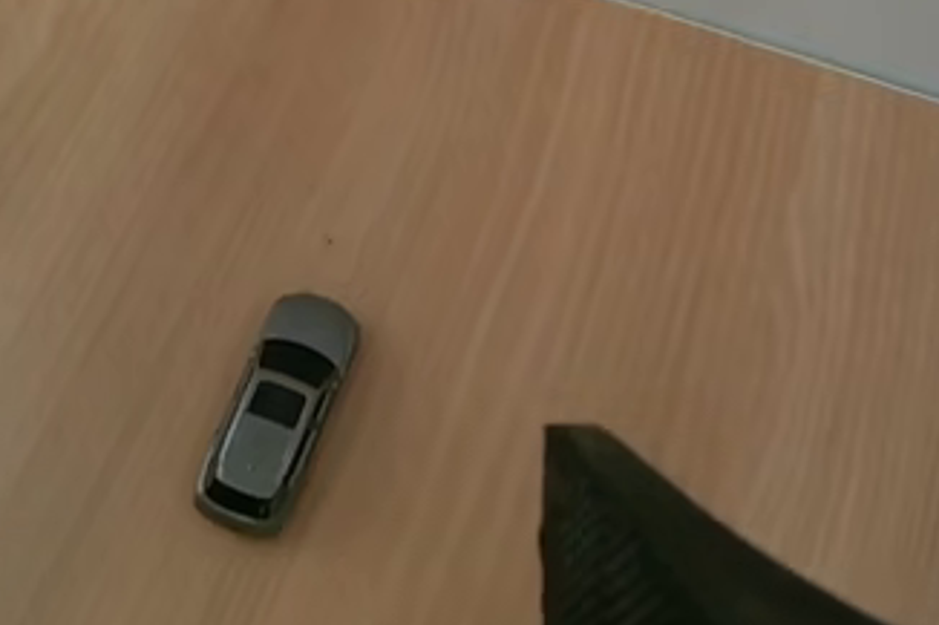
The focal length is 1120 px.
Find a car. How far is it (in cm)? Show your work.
Position in the image: (254, 468)
Endpoints: (231, 524), (325, 298)
Apparent size = √((325 − 231)² + (524 − 298)²) = 245 px
Physical size ≈ 6.6 cm
Distance = focal length × physical size ÷ apparent size = 1120 × 6.6 ÷ 245 = 30.2 cm
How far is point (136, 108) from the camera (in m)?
0.36
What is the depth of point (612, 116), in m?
0.36
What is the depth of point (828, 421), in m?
0.32
